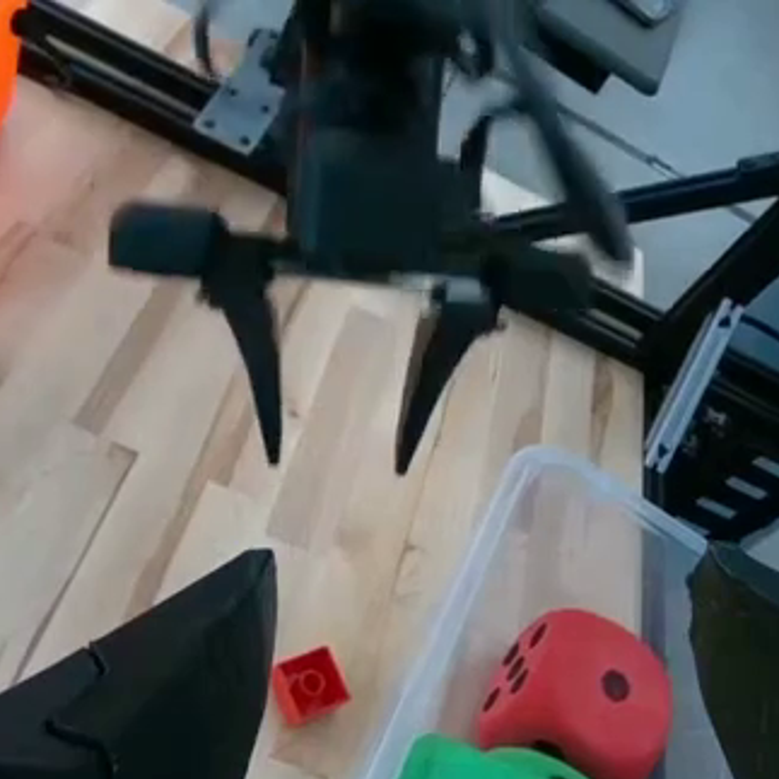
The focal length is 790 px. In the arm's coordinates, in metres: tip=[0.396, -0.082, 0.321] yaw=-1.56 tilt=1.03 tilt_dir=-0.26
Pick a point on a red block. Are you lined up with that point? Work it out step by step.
Red block: pixel (312, 688)
Going straight down, the gripper lands: below the image
Offset right in the image ≈ 0.073 m
Offset up in the image ≈ 0.090 m
Image right, in the arm's axes = (cos(yaw), sin(yaw)) = (cos(-1.56), sin(-1.56)) = (0.011, -1.000)
Image up, in the arm's axes = (-sin(yaw), cos(yaw)) = (1.000, 0.011)
Move = offset right × image right + offset up × image up = 0.073 × (0.011, -1.000) + 0.090 × (1.000, 0.011) = (0.091, -0.072) m
New position = tip + move = (0.396, -0.082) + (0.091, -0.072) = (0.487, -0.154) m
Distance to move = √(0.091² + (-0.072)²) = 0.116 m
Lined up (within 0.02 m)? 0.116 ≥ 0.02, so no
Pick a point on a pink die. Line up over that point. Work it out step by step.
Pink die: pixel (580, 695)
Going straight down, the gripper lands: below the image
Offset right in the image ≈ 0.196 m
Offset up in the image ≈ 0.081 m
Image right, in the arm's axes = (cos(yaw), sin(yaw)) = (cos(-1.56), sin(-1.56)) = (0.011, -1.000)
Image up, in the arm's axes = (-sin(yaw), cos(yaw)) = (1.000, 0.011)
Move = offset right × image right + offset up × image up = 0.196 × (0.011, -1.000) + 0.081 × (1.000, 0.011) = (0.083, -0.195) m
New position = tip + move = (0.396, -0.082) + (0.083, -0.195) = (0.479, -0.277) m
Distance to move = √(0.083² + (-0.195)²) = 0.212 m
Lined up to begin with (within 0.02 m)? 0.212 ≥ 0.02, so no
